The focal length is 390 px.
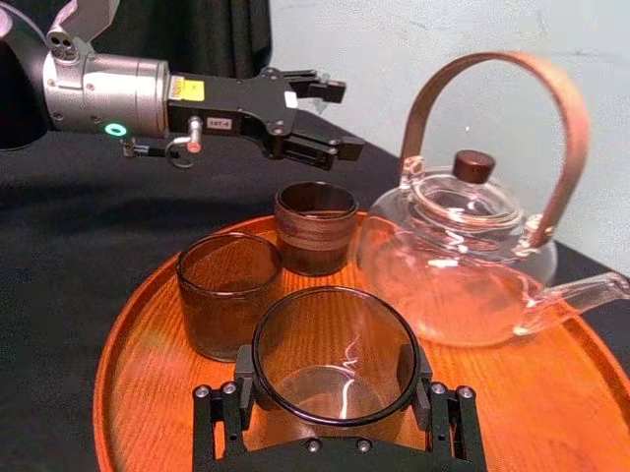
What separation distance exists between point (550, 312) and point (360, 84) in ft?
1.78

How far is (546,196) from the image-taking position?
1.451 feet

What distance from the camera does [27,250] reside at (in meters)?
0.35

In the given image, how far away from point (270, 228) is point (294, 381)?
0.716 ft

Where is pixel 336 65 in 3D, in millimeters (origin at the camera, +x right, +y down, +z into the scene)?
(36, -334, 728)

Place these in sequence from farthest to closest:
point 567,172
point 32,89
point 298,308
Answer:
point 32,89 > point 567,172 > point 298,308

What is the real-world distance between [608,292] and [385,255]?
0.435ft

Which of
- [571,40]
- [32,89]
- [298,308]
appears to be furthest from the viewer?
[571,40]

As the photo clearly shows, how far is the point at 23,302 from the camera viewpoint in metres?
0.29

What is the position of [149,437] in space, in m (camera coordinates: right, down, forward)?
(-0.090, 0.105, 0.205)

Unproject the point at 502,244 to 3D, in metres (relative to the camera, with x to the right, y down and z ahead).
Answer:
(0.121, 0.002, 0.251)

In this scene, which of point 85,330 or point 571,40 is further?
point 571,40

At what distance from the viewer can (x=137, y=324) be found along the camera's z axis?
0.885 feet

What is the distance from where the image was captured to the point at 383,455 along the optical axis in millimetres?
119

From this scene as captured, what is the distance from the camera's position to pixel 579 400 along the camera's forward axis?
244 millimetres

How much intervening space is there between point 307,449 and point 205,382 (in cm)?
13.6

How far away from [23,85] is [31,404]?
0.673 ft

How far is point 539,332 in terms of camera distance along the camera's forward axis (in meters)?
0.29

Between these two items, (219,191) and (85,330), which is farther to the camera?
(219,191)

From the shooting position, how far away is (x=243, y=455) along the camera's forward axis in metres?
0.12

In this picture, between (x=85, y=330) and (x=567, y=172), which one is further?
(x=85, y=330)

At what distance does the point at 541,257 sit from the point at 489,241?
3.6 cm

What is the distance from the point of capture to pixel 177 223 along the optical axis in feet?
1.31
